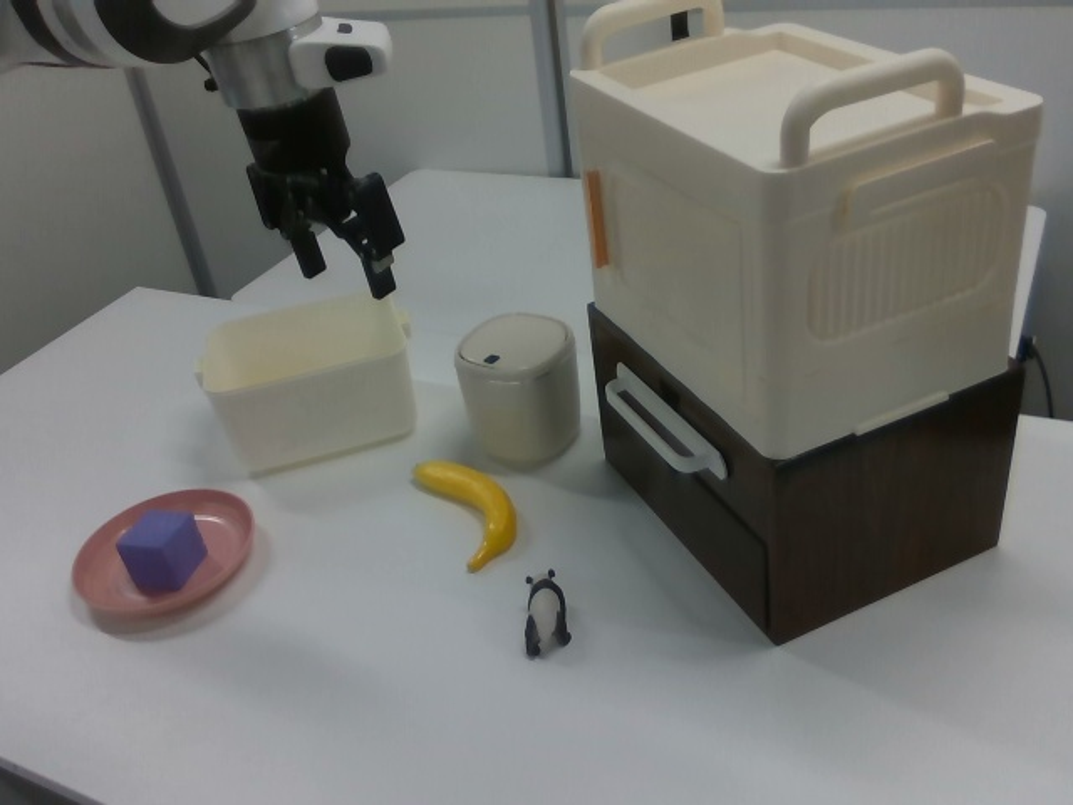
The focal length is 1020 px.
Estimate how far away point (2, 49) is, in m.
0.67
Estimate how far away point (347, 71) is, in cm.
73.1
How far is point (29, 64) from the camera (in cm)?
70.5
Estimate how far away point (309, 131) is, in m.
0.75
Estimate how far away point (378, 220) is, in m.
0.78
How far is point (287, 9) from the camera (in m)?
0.70
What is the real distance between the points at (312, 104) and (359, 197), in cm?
7.5
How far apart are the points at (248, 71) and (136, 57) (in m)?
0.09
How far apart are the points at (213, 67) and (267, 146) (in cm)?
6.5
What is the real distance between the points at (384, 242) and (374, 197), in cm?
3.6
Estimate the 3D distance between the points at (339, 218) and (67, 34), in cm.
23.1
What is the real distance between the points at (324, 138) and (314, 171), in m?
0.03
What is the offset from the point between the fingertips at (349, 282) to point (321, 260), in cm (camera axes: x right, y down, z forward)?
-3.0, -2.2, 2.6
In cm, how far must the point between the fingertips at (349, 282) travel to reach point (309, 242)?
5.2
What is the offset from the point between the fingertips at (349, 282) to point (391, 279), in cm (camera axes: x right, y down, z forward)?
4.1, 0.2, -4.0
